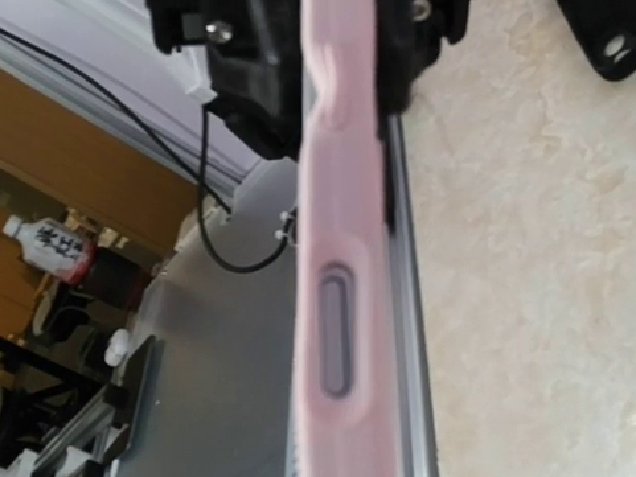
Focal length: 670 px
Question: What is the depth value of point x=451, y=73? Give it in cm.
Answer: 54.0 cm

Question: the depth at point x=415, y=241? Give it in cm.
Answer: 46.2 cm

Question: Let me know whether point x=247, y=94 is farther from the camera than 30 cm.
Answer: no

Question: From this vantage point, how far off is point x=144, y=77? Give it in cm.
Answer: 77.7 cm

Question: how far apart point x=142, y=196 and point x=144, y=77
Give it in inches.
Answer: 35.7 in

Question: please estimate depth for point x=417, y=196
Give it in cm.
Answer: 49.0 cm

